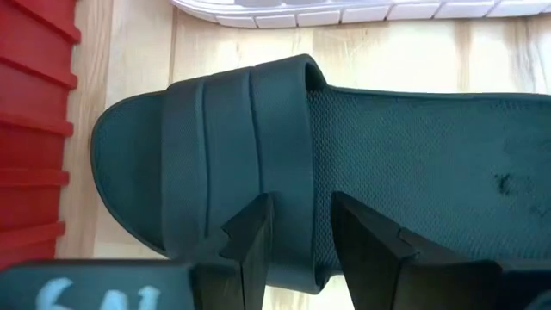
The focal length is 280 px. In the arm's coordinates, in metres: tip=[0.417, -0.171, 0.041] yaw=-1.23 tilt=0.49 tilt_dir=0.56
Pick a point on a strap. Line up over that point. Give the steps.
Strap: pixel (296, 172)
Spot straight below the gripper: (303, 206)
Offset right in the image ~ -0.002 m
Offset up in the image ~ 0.012 m
Image right, in the arm's axes = (cos(yaw), sin(yaw)) = (cos(-1.23), sin(-1.23)) = (0.334, -0.942)
Image up, in the arm's axes = (-sin(yaw), cos(yaw)) = (0.942, 0.334)
Move = offset right * image right + offset up * image up = -0.002 * (0.334, -0.942) + 0.012 * (0.942, 0.334) = (0.011, 0.006) m
New position = tip + move = (0.417, -0.171) + (0.011, 0.006) = (0.428, -0.165) m
Distance to move = sqrt(0.011**2 + 0.006**2) = 0.013 m
Lined up before moving (within 0.02 m)? 0.013 < 0.02, so yes
